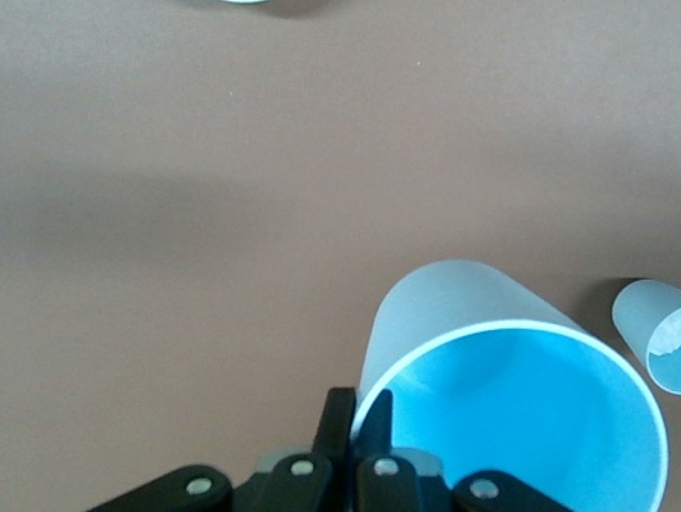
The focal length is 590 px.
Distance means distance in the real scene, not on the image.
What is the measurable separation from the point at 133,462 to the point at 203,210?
0.788 feet

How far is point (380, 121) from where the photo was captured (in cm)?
45.6

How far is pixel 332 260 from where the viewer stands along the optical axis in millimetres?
491

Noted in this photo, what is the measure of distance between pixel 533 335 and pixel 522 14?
0.313 meters

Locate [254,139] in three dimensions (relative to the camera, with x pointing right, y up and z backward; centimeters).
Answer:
(-6.6, 9.0, -46.1)

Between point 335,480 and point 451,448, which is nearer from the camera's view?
point 335,480

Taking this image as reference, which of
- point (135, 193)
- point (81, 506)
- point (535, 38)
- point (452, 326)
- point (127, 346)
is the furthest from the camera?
point (81, 506)

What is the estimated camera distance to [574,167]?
46.6cm

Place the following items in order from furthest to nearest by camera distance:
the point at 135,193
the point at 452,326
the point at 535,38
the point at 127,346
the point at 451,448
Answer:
the point at 127,346 → the point at 135,193 → the point at 535,38 → the point at 451,448 → the point at 452,326

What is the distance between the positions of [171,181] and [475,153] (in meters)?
0.240

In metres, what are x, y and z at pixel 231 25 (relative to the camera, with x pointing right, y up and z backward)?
(-0.080, 0.170, -0.435)

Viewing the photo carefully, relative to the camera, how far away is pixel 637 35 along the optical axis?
434mm

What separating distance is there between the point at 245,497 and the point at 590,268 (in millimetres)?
442

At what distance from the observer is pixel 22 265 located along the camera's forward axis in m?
0.493

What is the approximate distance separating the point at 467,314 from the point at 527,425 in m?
0.069

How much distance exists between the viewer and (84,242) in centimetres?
48.7

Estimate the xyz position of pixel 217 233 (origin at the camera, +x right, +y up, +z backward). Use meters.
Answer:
(-0.097, 0.019, -0.484)

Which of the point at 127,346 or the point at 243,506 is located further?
the point at 127,346

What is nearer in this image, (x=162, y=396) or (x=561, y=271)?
(x=561, y=271)

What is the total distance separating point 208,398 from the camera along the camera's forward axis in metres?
0.530

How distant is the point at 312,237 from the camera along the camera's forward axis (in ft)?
1.592

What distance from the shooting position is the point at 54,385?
1.723ft

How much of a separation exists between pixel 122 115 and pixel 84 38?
0.194ft
